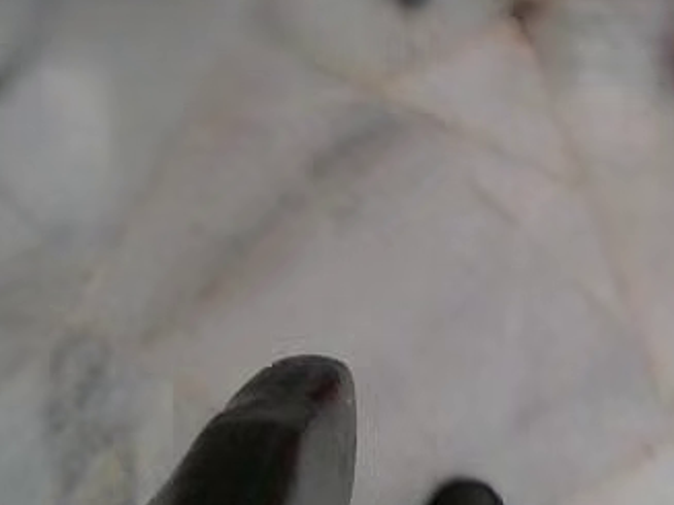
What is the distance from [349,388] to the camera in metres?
0.101

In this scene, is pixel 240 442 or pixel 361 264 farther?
pixel 361 264

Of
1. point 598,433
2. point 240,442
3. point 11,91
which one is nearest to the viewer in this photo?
point 240,442

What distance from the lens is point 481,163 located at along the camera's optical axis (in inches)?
26.56

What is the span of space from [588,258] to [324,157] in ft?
0.764

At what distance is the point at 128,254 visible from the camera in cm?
73.5

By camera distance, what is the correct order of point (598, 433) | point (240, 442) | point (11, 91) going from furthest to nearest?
point (11, 91) > point (598, 433) > point (240, 442)

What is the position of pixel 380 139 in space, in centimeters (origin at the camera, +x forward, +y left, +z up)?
(70.2, -3.8, 9.2)

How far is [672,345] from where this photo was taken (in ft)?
1.993

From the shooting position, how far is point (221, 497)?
0.065 m

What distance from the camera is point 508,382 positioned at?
24.82 inches

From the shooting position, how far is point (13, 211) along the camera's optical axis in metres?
0.785

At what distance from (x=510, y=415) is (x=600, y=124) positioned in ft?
0.797

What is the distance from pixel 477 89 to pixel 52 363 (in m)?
0.415

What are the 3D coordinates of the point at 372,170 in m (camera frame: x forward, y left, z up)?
(0.696, -0.031, 0.066)

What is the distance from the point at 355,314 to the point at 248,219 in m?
0.123

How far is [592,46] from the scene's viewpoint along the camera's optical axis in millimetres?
675

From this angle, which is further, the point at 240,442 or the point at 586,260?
the point at 586,260

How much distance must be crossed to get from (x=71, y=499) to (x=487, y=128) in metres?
0.446

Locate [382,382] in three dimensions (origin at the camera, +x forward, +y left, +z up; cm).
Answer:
(65.3, -3.7, -10.3)

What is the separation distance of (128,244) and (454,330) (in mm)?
290

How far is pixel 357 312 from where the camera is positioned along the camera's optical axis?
26.37 inches
